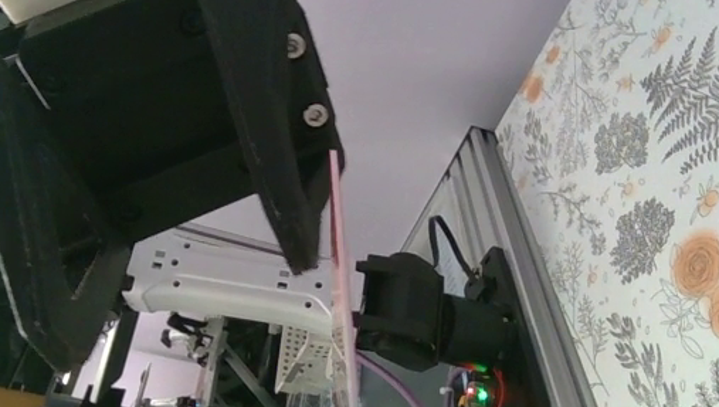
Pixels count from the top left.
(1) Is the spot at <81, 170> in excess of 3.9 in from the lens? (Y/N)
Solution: Y.
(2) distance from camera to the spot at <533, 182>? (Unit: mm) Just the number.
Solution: 605
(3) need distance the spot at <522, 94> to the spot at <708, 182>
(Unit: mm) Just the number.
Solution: 308
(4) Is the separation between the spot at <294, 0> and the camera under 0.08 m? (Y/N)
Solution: N.
